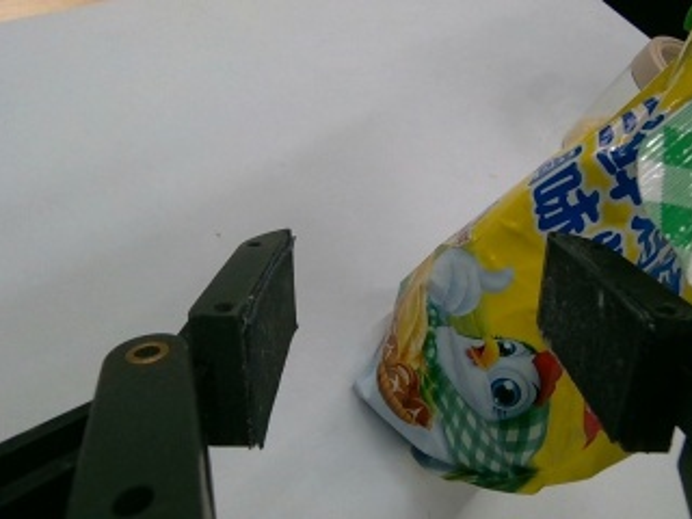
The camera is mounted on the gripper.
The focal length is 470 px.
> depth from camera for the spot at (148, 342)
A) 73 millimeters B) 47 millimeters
A
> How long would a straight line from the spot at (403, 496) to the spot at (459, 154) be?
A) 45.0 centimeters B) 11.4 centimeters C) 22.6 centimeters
C
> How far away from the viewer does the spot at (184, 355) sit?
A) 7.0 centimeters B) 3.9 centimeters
A
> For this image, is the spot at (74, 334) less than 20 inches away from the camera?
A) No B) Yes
B
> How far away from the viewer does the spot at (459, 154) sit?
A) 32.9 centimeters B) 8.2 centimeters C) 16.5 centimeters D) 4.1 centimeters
A
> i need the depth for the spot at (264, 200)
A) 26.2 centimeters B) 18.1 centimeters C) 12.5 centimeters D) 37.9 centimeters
A
